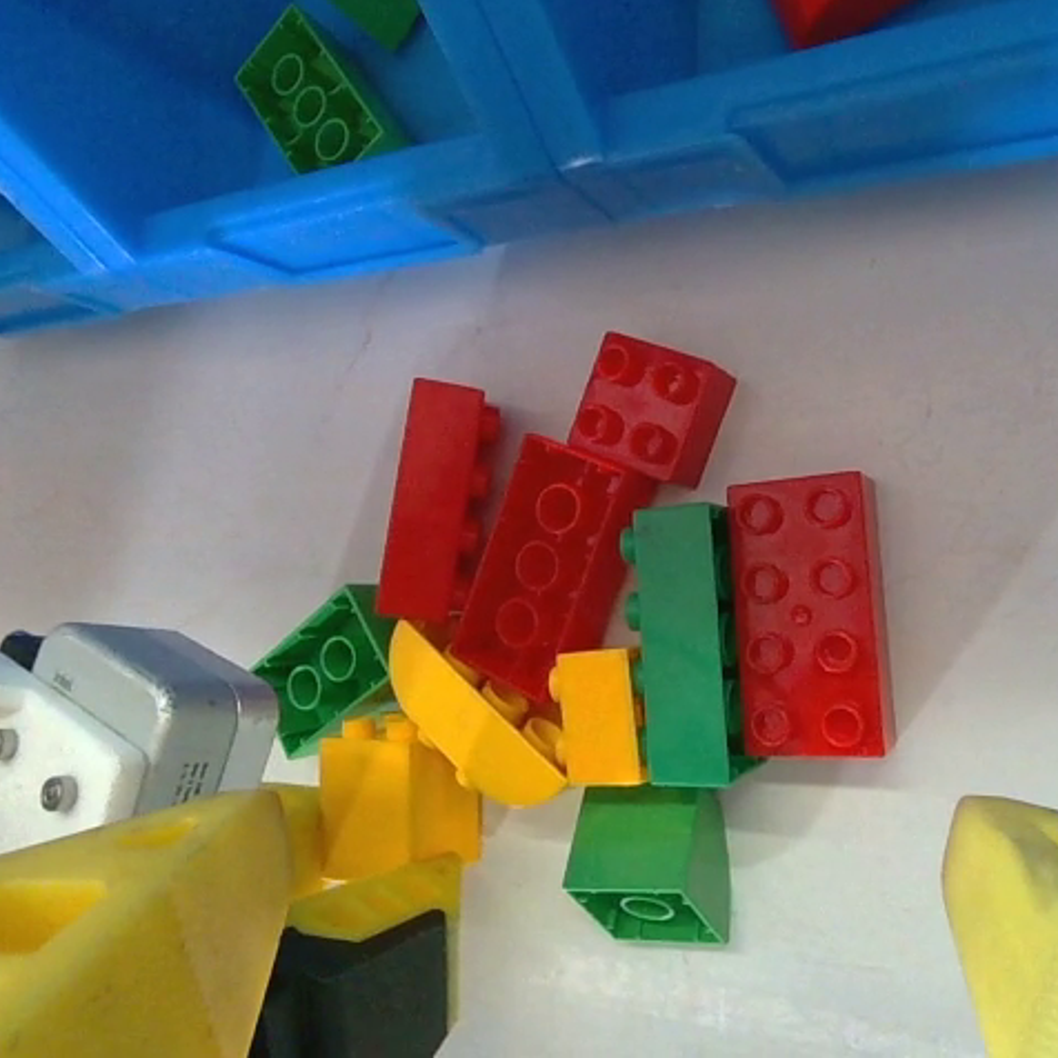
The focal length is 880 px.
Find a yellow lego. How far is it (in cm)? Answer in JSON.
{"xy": [594, 692], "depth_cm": 20.6}
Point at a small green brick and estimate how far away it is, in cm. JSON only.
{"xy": [647, 863], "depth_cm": 20.0}
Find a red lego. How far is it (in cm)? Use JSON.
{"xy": [812, 625], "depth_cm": 19.5}
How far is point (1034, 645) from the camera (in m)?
0.194
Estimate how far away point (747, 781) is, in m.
0.220
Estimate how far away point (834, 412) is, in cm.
21.6
